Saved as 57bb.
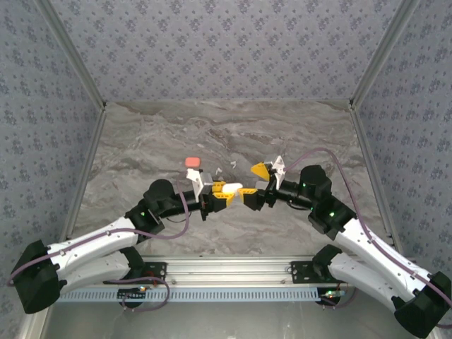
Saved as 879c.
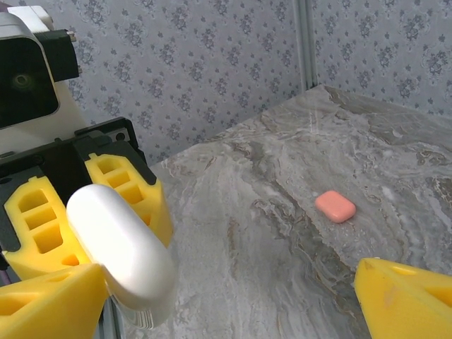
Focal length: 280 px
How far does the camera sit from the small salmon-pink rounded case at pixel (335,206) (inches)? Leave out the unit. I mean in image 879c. 16.9
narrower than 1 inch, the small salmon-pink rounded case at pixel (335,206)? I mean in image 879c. no
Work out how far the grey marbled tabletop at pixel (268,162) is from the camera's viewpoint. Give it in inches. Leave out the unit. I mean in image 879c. 23.5
